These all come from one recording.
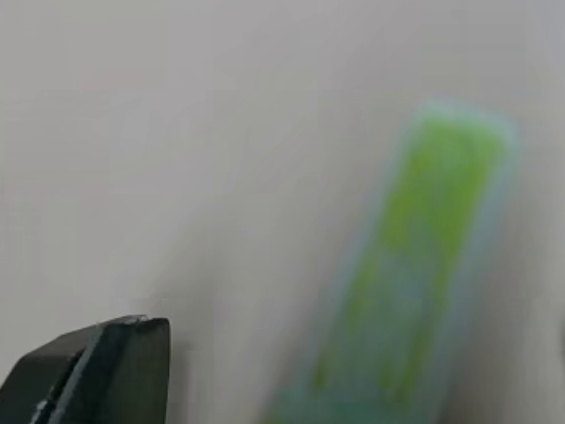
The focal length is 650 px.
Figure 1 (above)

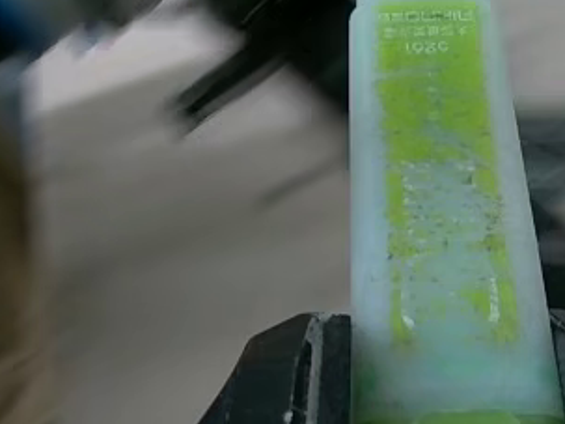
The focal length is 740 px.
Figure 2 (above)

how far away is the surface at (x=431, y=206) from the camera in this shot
3.8 in
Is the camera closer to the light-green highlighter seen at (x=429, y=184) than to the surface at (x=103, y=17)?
yes
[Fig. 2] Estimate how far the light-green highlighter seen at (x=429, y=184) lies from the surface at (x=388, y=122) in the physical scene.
0.5 in
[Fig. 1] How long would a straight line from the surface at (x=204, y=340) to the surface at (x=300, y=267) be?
0.8 in
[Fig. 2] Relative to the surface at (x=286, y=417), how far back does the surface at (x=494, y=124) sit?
1.3 in
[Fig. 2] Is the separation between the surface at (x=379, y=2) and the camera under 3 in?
no
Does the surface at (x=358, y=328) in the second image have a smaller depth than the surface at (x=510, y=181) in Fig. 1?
yes
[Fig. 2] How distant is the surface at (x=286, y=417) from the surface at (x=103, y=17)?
11.3 in
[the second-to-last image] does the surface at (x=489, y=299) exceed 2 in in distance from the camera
yes
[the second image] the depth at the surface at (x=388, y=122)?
4.2 in
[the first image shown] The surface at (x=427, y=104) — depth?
5.3 in
